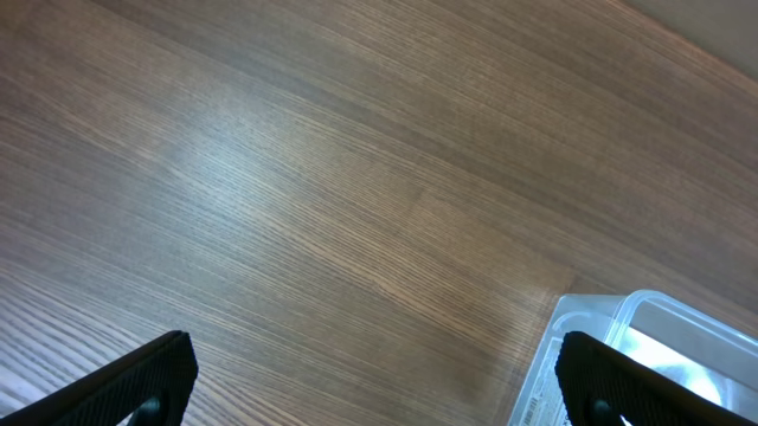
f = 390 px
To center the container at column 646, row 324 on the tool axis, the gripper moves 0.25 m right and 0.18 m down.
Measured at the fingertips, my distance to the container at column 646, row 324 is 0.37 m.
